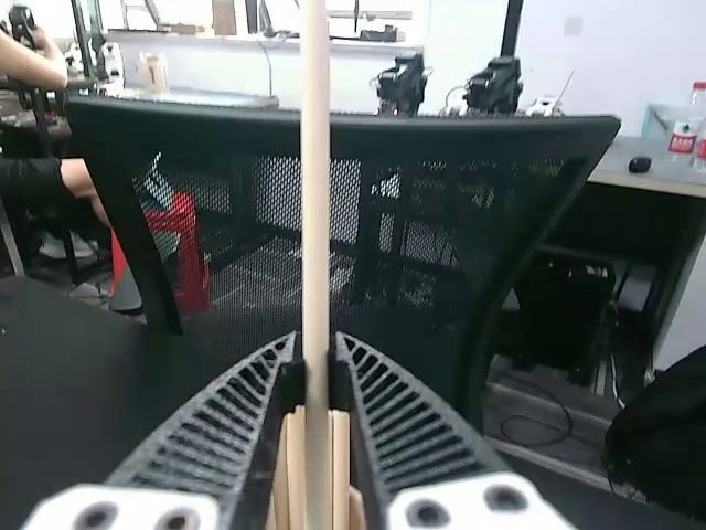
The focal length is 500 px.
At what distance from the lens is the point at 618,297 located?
64.12 inches

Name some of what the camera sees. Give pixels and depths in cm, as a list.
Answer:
- chopstick (314, 166): 12.2 cm

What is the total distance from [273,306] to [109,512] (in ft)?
1.413

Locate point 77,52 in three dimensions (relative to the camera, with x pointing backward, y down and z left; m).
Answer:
(-2.155, -0.886, 1.153)

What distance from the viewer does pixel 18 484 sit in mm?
326

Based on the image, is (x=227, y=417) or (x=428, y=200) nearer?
(x=227, y=417)

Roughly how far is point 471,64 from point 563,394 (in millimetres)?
1206

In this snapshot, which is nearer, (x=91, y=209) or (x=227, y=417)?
(x=227, y=417)

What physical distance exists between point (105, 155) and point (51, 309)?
22.0cm

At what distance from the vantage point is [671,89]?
62.89 inches

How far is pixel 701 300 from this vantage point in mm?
1428

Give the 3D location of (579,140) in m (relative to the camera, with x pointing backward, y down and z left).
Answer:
(-0.397, -0.093, -0.184)

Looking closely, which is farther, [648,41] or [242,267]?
[648,41]

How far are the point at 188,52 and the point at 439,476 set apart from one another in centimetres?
276.6

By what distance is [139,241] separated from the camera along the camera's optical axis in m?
0.460

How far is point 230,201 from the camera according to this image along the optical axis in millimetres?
410

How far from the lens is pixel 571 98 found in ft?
5.691

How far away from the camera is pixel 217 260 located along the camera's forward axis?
18.46 inches
